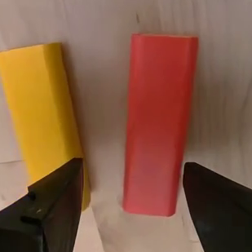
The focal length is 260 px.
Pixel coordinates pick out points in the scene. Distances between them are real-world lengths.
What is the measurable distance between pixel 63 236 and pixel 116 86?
0.213 feet

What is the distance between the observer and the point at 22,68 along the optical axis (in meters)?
0.099

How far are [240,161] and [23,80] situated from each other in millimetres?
100

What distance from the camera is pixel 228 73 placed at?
0.109 meters

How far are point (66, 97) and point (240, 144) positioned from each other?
0.079 metres

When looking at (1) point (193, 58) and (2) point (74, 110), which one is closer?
(1) point (193, 58)

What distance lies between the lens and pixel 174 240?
13.9cm

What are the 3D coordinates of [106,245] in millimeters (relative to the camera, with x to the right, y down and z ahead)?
(-11, 66, 144)

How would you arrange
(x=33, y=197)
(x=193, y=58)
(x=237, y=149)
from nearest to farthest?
(x=33, y=197) → (x=193, y=58) → (x=237, y=149)

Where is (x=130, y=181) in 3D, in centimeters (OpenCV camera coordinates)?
(0.2, 2.3, 11.0)

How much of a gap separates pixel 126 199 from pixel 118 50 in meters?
0.063

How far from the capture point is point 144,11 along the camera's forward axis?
104 mm

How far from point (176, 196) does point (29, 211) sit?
0.218ft

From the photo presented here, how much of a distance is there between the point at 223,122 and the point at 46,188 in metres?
0.079

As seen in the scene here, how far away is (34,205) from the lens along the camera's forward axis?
6.6cm

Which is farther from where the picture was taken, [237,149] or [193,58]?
[237,149]

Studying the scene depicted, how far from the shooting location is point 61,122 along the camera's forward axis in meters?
0.108

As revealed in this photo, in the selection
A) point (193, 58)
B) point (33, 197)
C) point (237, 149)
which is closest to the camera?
point (33, 197)

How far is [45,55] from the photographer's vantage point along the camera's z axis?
98mm

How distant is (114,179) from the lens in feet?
0.427

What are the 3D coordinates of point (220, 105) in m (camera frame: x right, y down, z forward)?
(0.040, -0.009, 0.114)

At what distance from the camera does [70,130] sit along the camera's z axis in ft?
0.366

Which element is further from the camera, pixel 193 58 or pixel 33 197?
pixel 193 58
